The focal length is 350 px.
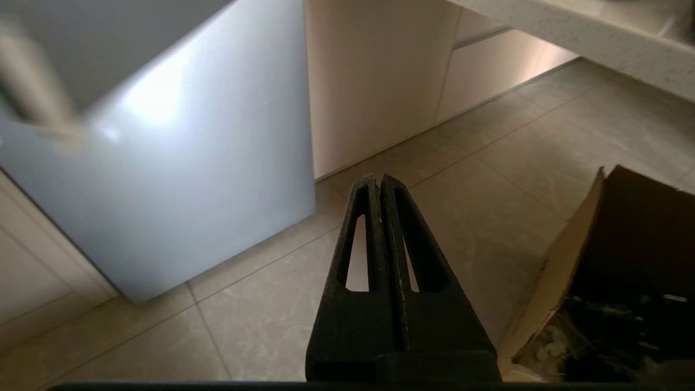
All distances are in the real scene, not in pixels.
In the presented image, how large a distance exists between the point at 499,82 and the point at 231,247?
131.7 centimetres

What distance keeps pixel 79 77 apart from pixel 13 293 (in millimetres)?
603

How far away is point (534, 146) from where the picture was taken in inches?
58.29

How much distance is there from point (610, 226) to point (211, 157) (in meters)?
1.062

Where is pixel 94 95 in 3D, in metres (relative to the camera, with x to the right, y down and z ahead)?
(-0.439, -0.171, 0.595)

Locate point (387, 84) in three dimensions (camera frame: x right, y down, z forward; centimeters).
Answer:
(12.5, -35.9, 112.7)

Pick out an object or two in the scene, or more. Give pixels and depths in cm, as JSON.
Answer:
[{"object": "floor", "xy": [488, 180], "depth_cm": 134.6}, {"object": "carton", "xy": [624, 261], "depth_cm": 98.1}]

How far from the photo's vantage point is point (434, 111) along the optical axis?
137.5 centimetres

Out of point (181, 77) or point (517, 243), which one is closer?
point (181, 77)

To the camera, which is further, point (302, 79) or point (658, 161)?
point (658, 161)

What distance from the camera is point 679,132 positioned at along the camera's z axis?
156.8cm

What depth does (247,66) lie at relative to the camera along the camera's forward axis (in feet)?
2.381

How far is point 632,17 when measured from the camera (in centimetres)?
36.5

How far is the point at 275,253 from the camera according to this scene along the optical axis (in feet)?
3.656

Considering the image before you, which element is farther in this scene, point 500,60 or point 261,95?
point 500,60

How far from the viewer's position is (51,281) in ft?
2.786

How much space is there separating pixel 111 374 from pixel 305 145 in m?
0.761

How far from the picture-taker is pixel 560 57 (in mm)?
1754
